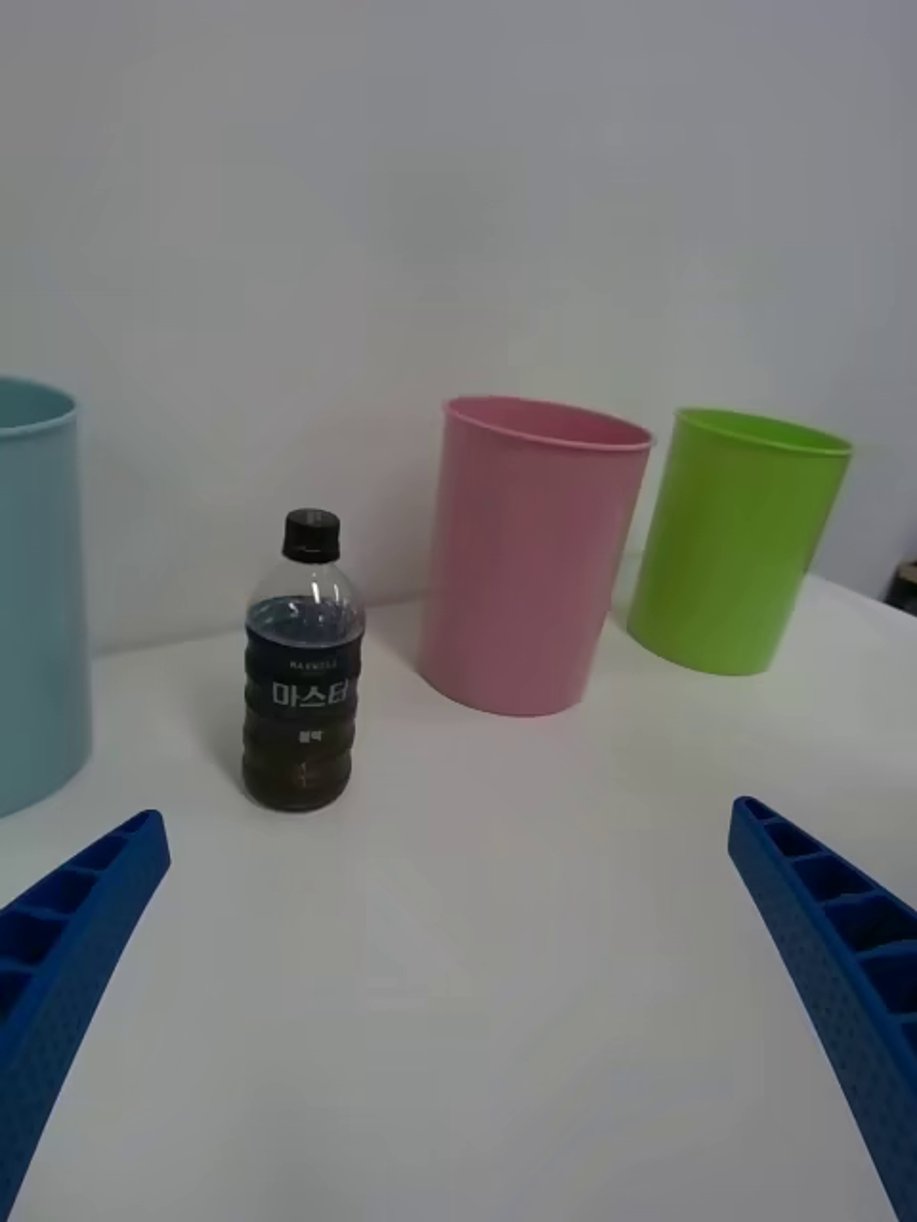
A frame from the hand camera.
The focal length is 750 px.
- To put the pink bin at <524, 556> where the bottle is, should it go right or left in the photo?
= left
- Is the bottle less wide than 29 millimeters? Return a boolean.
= false
